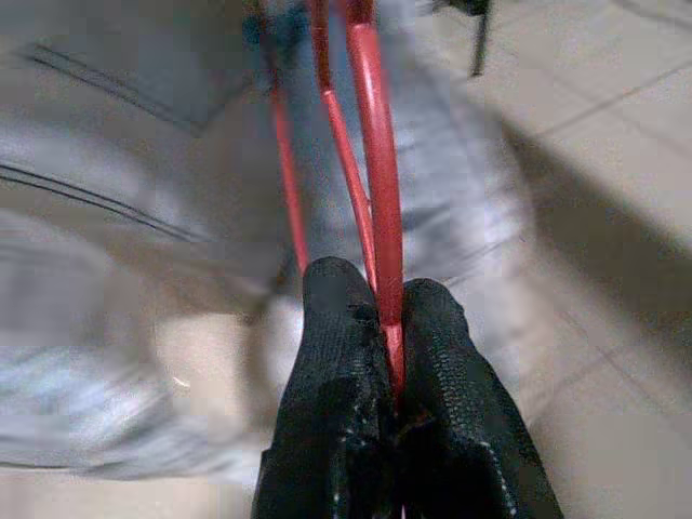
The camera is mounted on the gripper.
What is the distance between the camera and the surface at <314, 331>? No need to be exact. Answer in a sentence.
The z-distance from the camera to the surface at <314, 331> is 0.07 metres.
Please give distance of the surface at <357, 359> from the surface at <475, 370>. No need to be exact. Answer in a sentence.
The estimated distance from the surface at <475, 370> to the surface at <357, 359> is 0.02 metres.
Could you figure out which of the surface at <475, 370> and the surface at <603, 196> is farther away? Answer in a sentence.
Between the surface at <475, 370> and the surface at <603, 196>, the greater distance from the camera belongs to the surface at <603, 196>.
Let me know whether the surface at <357, 359> is farther from the camera than 0.11 metres. Answer yes or no.
No
Depth estimate for the surface at <385, 364>, please. No need to be exact. Answer in a sentence.
The distance from the camera to the surface at <385, 364> is 0.07 metres.
